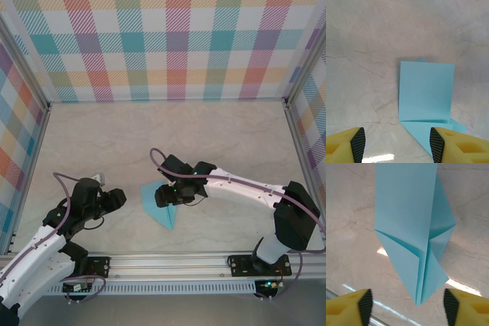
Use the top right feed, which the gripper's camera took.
Along the viewing direction, how far away is the paper @ <426, 90>? In cm, please.
Close to 23.2 cm.
Okay, the point at <436, 95> versus the point at <376, 85>: which one's closer to the camera?
The point at <376, 85>, it seems.
What's the distance to the point at <424, 3> from the camera position? In cm, please.
28.3 cm.
What depth would a depth sensor at the camera report for the point at <461, 58>? In cm, please.
35.1 cm or so.
Work out how far the paper @ <426, 90> is from the point at <340, 91>. In cm, please.
I'd say 13.3 cm.
From this vantage point, how far off is the point at <477, 147>? In cm, please.
6.7 cm or so.
What's the distance to the point at <335, 85> from the camera position? In cm, please.
Roughly 16.3 cm.
